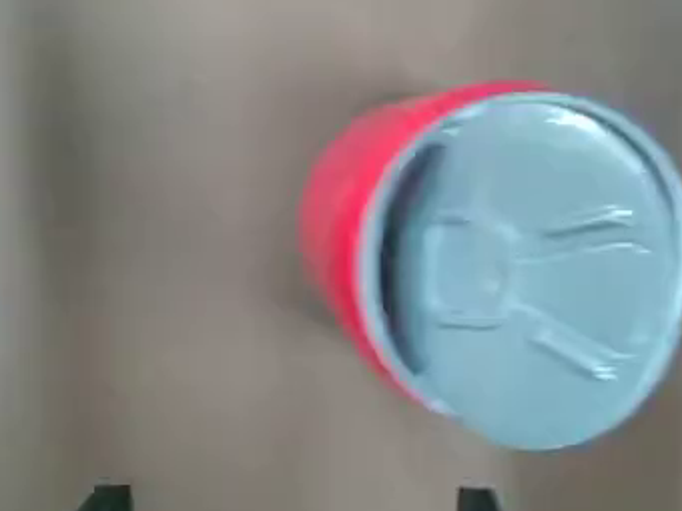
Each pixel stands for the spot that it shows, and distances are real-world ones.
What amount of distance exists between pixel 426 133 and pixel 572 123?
0.071 metres

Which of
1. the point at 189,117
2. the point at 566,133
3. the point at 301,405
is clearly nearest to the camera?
the point at 566,133

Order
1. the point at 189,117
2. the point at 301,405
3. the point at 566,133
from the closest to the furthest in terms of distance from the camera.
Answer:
the point at 566,133 → the point at 189,117 → the point at 301,405

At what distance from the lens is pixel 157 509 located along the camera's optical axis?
574 mm

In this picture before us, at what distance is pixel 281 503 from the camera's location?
1.928 ft

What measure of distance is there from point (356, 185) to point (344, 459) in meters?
0.266

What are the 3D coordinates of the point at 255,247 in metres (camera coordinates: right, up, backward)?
(-0.061, 0.006, -0.562)

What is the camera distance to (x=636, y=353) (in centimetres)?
38.2

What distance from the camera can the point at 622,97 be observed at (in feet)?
1.920

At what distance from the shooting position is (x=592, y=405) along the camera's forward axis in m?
0.381

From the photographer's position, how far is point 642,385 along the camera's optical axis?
1.253 ft

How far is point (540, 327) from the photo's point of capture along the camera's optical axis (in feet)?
1.241

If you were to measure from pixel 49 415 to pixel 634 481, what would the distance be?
0.458 meters

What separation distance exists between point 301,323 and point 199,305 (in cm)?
7.5

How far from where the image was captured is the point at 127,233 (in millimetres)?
548

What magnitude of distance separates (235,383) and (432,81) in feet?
0.863

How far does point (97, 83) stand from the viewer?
20.98 inches

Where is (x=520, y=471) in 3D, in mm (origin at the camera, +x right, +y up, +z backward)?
(141, -171, -611)

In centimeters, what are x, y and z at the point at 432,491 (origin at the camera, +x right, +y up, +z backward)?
(7.1, -18.4, -60.4)

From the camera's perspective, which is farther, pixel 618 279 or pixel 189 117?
pixel 189 117

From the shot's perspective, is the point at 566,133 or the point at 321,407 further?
the point at 321,407

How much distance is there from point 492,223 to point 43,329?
340mm
